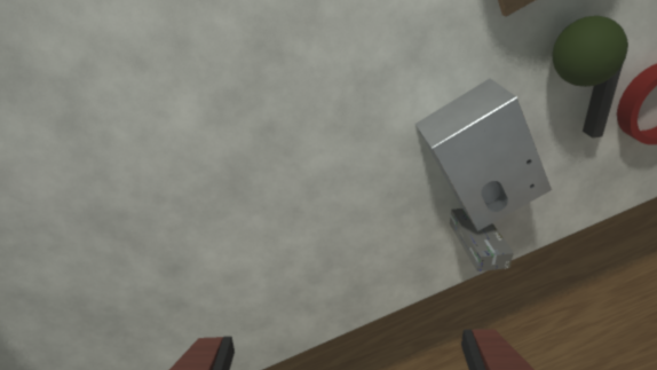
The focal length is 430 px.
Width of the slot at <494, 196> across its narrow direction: 24mm
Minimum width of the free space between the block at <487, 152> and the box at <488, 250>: 9mm
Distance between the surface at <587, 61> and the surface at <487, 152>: 123mm
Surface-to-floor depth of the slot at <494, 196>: 20mm
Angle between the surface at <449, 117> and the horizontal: 90°
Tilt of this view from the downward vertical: 31°
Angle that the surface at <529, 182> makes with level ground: 2°
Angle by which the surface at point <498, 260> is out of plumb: 89°
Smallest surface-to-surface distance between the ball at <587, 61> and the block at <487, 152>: 56mm
